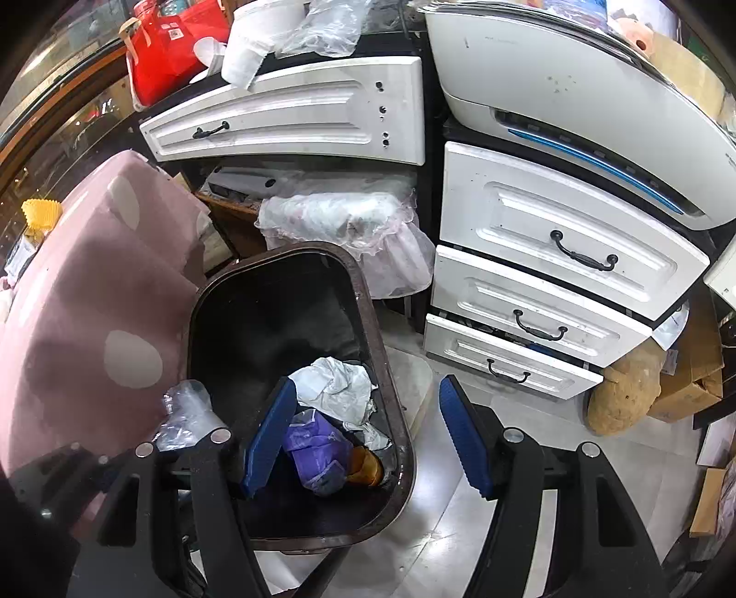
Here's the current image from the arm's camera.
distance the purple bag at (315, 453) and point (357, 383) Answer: 15.4 centimetres
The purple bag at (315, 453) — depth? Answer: 37.9 centimetres
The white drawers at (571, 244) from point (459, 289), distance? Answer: 21.5 centimetres
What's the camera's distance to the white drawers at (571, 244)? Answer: 29.8 centimetres
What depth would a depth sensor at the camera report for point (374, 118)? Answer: 28.3 centimetres
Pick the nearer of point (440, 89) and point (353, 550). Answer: point (440, 89)
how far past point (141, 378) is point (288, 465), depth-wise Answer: 20.4 centimetres
